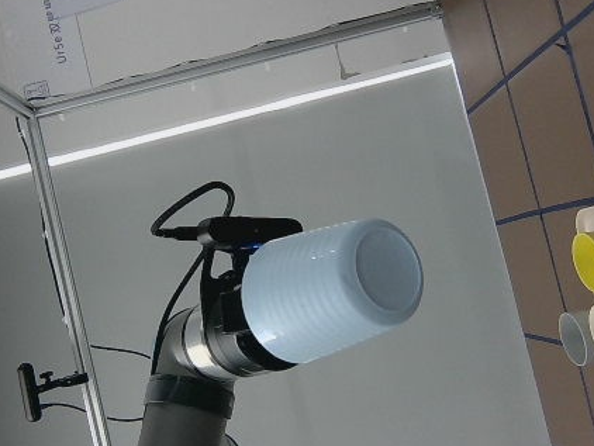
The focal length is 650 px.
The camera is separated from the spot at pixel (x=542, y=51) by 1.01 meters.
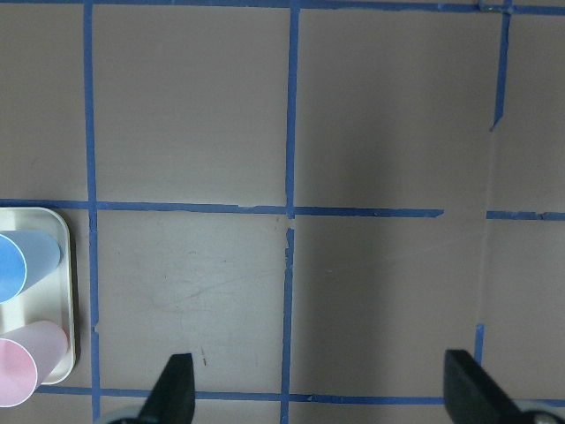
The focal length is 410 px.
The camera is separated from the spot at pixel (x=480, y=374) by 0.12 meters.
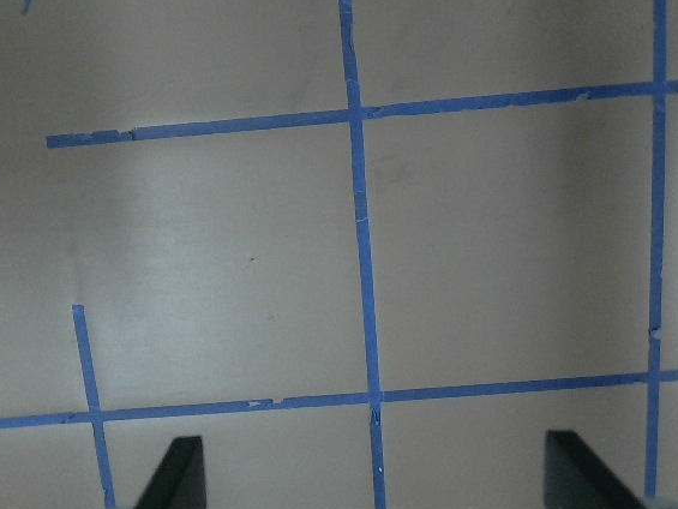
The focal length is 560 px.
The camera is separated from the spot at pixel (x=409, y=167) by 0.45 meters.
